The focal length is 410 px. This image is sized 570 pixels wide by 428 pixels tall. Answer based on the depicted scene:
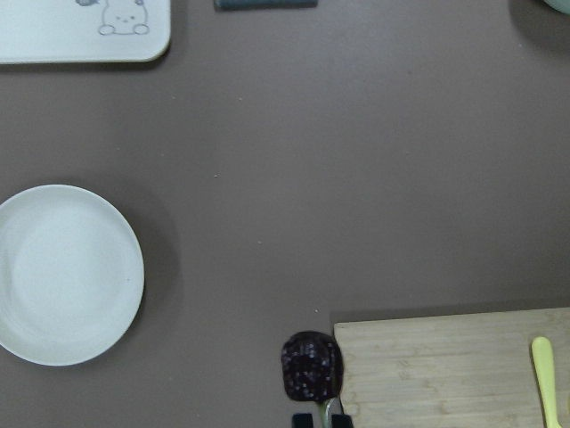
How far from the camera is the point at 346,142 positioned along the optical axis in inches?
18.88

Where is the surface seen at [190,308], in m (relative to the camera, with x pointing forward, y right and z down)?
(0.476, -0.111, 0.111)

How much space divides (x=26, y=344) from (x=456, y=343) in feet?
1.585

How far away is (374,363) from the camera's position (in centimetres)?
45.5

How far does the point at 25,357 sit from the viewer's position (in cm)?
45.8

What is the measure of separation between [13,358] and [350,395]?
39.1 cm

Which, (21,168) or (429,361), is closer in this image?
(429,361)

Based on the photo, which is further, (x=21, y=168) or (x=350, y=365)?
(x=21, y=168)

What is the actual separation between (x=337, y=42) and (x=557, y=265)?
1.184 feet

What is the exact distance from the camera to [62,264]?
478 millimetres

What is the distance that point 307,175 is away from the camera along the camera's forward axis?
0.479m

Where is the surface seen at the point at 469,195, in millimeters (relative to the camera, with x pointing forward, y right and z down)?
(475, 212, -20)

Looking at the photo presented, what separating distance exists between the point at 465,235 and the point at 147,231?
368 millimetres

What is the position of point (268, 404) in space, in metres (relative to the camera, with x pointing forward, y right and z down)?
(0.471, -0.020, 0.219)

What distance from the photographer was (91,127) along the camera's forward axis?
486mm

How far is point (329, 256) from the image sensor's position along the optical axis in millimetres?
476

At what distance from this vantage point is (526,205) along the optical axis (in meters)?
0.473

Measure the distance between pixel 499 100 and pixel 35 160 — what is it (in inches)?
21.60

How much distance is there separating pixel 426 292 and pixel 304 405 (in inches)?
7.47

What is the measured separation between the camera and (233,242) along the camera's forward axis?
47.8cm
